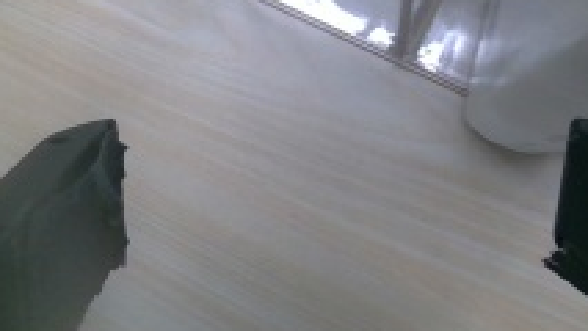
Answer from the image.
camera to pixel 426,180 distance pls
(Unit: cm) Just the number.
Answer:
24.1
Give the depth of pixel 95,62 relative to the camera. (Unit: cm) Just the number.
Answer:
26.6
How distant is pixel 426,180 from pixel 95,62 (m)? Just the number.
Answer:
0.154
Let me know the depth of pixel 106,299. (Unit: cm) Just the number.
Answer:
26.2
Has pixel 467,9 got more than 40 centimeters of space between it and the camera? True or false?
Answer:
false
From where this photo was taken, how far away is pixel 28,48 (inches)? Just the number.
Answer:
10.7
